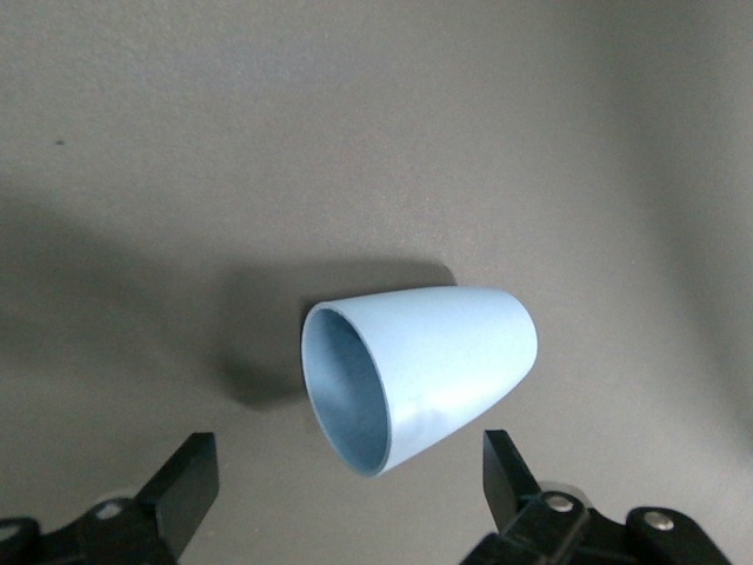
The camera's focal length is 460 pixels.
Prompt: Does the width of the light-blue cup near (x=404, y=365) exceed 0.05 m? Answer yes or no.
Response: Yes

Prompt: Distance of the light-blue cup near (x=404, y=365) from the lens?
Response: Maybe 188 mm.

